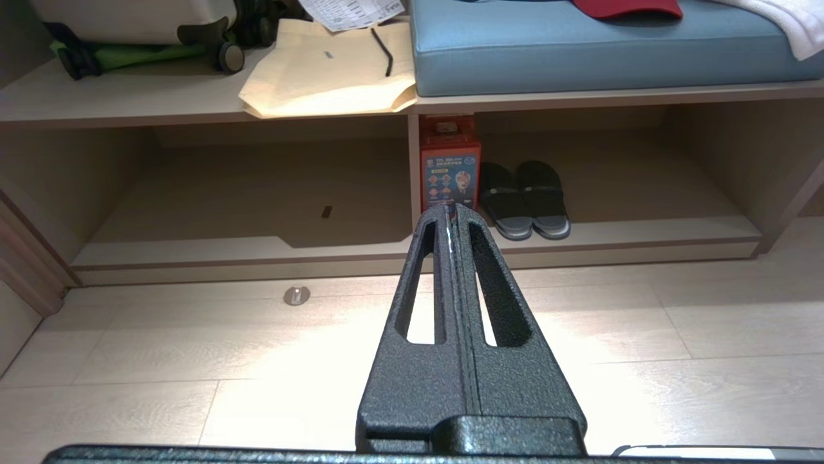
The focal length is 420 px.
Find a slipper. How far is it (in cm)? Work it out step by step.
Position in the image: (502, 202)
Endpoints: (485, 209), (520, 193)
Size in pixels = √((520 − 485)² + (209 − 193)²) = 38 px
True size ≈ 9.5 cm
Depth = focal length × true size / size in pixels = 420 × 9.5 / 38 = 105.0 cm
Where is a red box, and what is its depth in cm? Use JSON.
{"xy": [450, 145], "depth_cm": 89.4}
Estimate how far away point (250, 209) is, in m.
1.05
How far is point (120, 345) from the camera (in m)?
0.87
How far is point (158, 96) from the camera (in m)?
0.76
